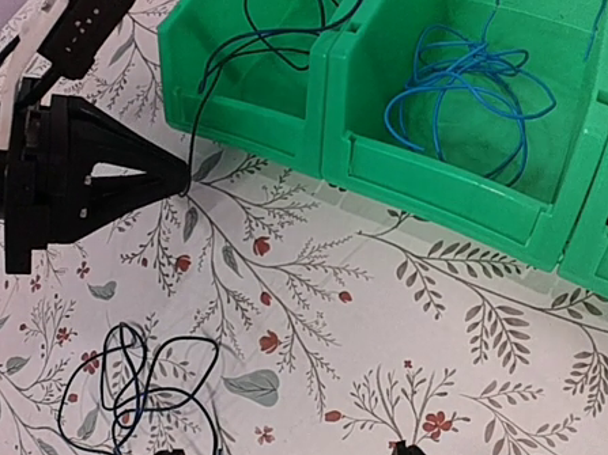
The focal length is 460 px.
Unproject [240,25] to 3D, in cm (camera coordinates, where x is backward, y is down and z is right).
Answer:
(-29.3, -13.8, -4.2)

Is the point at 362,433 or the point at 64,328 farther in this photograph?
the point at 64,328

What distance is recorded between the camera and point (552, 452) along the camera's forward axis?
0.175 meters

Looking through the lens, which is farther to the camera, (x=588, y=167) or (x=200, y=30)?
(x=200, y=30)

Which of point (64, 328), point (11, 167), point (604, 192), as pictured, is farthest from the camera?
point (64, 328)

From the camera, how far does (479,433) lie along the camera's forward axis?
19.0 cm

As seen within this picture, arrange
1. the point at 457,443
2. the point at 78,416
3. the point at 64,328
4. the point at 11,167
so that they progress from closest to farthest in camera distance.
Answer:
the point at 11,167
the point at 457,443
the point at 78,416
the point at 64,328

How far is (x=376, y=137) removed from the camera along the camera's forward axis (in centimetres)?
23.9

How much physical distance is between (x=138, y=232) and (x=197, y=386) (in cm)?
12.2

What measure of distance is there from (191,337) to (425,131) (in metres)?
0.175

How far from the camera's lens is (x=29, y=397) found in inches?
11.11

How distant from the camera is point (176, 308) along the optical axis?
268mm

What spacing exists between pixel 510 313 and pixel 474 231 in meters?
0.048

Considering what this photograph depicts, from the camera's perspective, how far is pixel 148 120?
0.339m

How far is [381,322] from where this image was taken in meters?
0.226

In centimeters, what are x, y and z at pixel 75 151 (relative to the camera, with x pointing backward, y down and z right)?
(-19.8, -3.6, -10.7)

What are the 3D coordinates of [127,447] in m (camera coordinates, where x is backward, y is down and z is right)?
(-0.244, 0.133, -0.105)

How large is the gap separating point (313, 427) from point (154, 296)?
12.8 cm

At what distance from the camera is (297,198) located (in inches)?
10.56

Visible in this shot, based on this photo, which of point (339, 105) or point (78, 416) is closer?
point (339, 105)

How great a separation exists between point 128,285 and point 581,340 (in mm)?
265

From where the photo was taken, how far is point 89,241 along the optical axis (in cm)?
31.4

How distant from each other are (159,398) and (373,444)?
126mm
